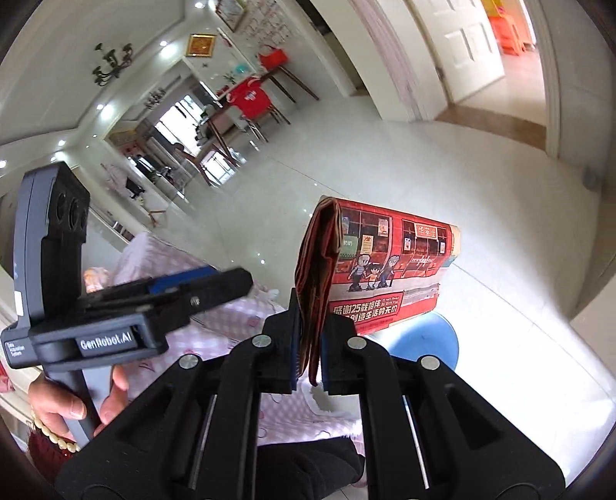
Question: how far past the spot at [453, 61] is the spot at [171, 192], depth-wise
Use meters.
Answer: 3.20 meters

Question: how far past the spot at [445, 281] is the spot at [328, 164], depth-wise
Use meters.
Answer: 0.88 meters

Question: how far past the spot at [443, 59] is the spot at [193, 71], depth-wise
Use meters.
Answer: 2.15 meters

Question: From the viewpoint of this shot, is the spot at [318, 177] under 3 meters away?
Answer: yep

Question: Estimate how far the spot at [171, 192] lies from the spot at [443, 59] in the physical scene. Use meters.
Answer: 4.87 meters

Question: what's the real distance the spot at [193, 71] to the spot at [453, 61]
Use meters.
Answer: 4.15 meters

Question: Between the spot at [318, 177] and the spot at [445, 281], what's the distance? Use meters.
Answer: 1.09 meters

